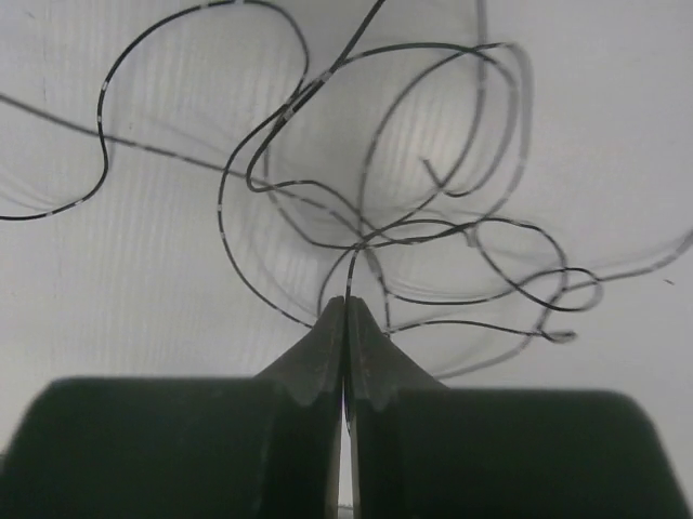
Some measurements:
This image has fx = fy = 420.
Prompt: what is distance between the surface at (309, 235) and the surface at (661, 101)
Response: 187 mm

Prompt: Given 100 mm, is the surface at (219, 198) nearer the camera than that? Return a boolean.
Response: False

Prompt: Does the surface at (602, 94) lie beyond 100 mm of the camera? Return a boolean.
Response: True

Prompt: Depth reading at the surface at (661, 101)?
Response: 212 mm

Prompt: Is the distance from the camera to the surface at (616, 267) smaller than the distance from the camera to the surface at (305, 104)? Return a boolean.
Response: False

